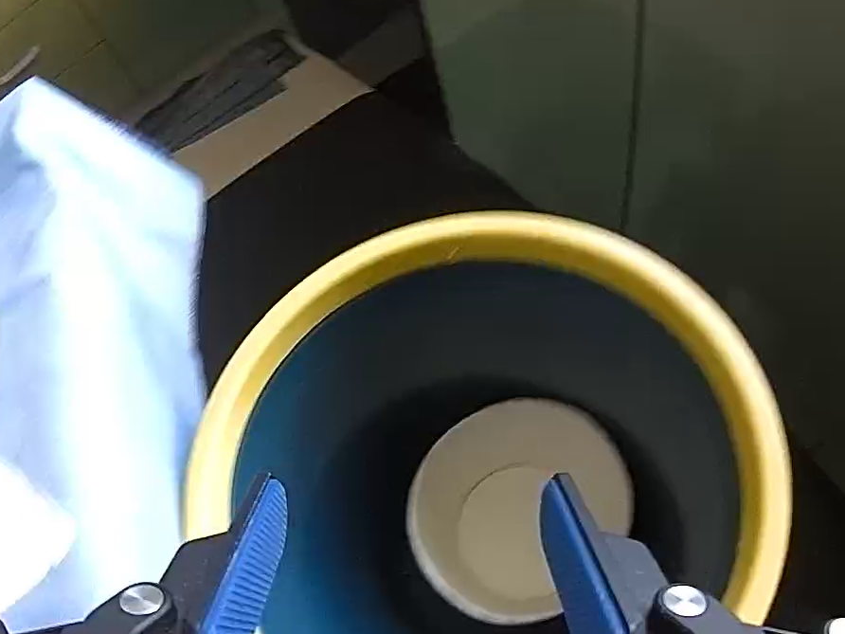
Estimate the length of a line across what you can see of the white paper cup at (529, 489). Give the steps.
True size ~ 13.8 cm
Edge pixels: (439, 594), (591, 418)
Apparent size = sqrt((591 - 439)**2 + (594 - 418)**2) = 233 px
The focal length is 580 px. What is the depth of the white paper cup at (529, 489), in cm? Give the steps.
Distance from the camera = focal length * true size / apparent size = 580 * 13.8 / 233 = 34.4 cm
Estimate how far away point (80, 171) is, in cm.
28.1
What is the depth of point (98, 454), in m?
0.193
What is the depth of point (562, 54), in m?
0.615
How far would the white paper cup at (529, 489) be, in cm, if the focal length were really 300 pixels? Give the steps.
Distance from the camera = focal length * true size / apparent size = 300 * 13.8 / 233 = 17.8 cm
